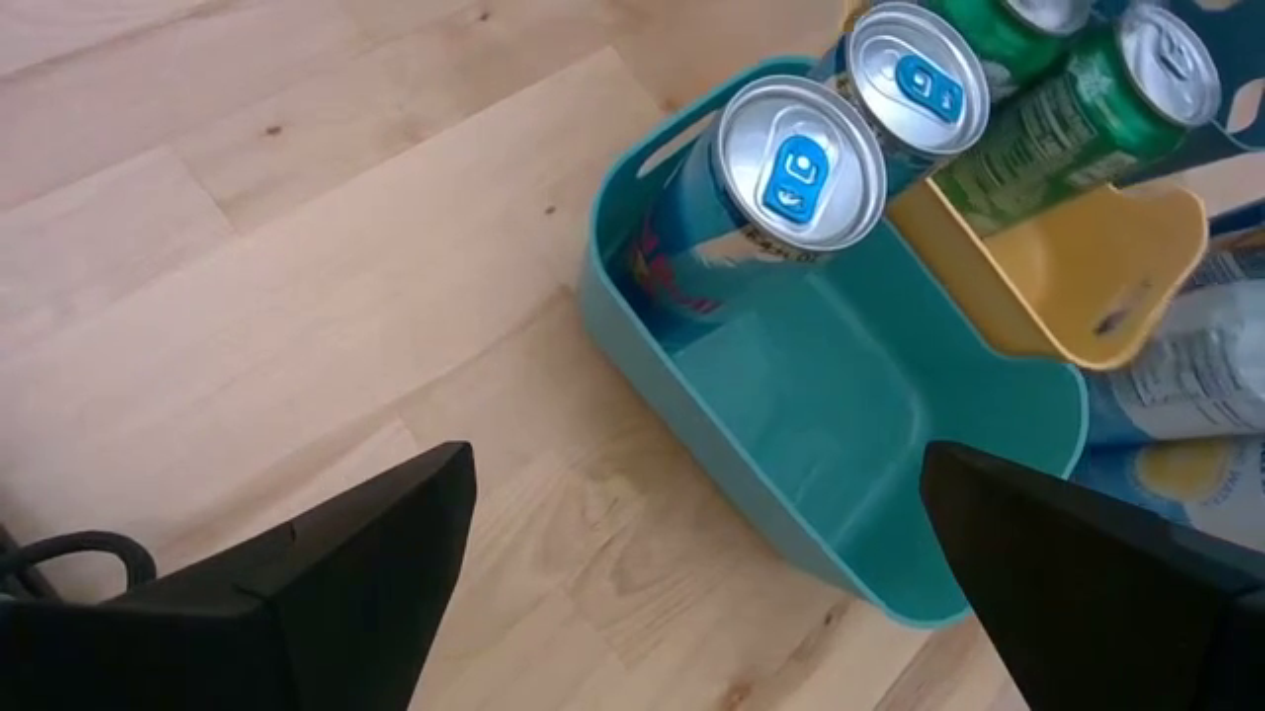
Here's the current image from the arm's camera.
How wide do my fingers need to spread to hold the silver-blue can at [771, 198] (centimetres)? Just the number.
4.6

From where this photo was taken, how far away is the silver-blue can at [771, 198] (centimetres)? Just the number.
17.3

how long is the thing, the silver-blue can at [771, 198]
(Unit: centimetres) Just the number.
9.5

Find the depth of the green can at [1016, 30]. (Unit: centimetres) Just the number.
24.4

